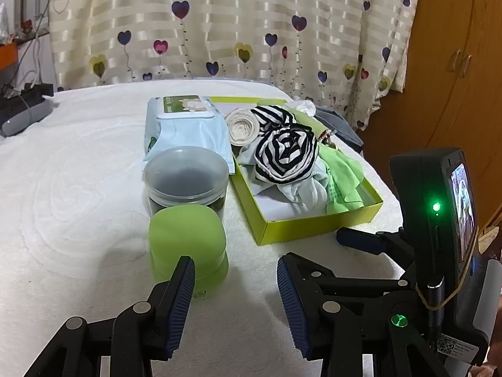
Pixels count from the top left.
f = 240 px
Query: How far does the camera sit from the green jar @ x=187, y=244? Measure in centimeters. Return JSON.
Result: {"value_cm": 13.6}
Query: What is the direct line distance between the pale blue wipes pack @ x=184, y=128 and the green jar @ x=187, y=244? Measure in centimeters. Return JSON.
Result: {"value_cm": 13.7}
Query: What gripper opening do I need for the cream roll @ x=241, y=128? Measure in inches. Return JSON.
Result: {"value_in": 1.4}
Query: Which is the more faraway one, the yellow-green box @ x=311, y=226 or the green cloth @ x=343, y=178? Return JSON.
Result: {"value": "green cloth"}
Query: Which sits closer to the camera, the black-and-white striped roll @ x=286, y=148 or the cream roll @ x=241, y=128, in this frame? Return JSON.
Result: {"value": "black-and-white striped roll"}
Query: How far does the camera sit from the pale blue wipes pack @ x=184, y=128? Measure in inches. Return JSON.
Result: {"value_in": 9.0}
